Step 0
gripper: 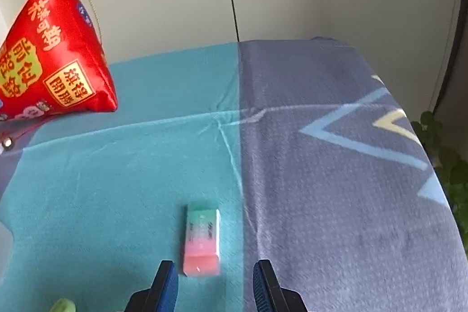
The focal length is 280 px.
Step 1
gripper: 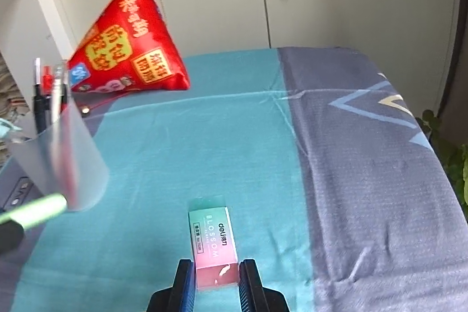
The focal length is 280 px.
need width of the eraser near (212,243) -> 0.8 in.
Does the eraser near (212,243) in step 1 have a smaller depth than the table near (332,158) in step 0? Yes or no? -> Yes.
